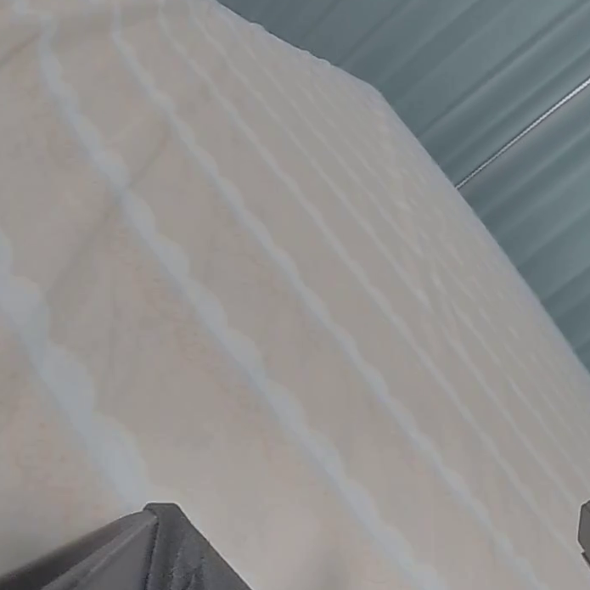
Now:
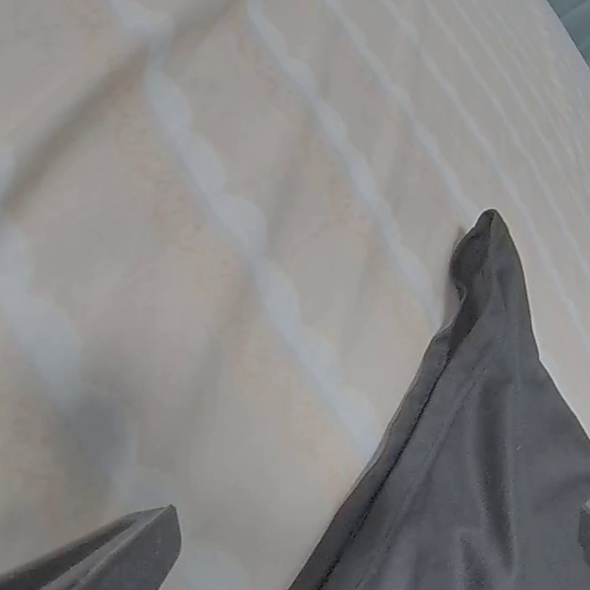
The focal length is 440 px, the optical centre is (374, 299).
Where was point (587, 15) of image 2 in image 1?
[449, 129]
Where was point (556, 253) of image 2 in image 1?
[396, 492]
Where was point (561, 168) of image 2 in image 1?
[410, 327]
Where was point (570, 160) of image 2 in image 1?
[425, 310]
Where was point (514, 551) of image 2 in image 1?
out of view
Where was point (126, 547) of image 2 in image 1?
on the gripper
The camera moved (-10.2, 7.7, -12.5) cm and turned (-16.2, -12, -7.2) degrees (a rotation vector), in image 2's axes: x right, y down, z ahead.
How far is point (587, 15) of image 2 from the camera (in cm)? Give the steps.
In image 1: (449, 129)
Lens distortion: too large to triangulate
Depth by eye ≈ 110.1 cm
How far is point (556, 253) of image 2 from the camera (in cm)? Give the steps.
In image 1: (396, 492)
Lens distortion: too large to triangulate
Depth by eye ≈ 34.8 cm
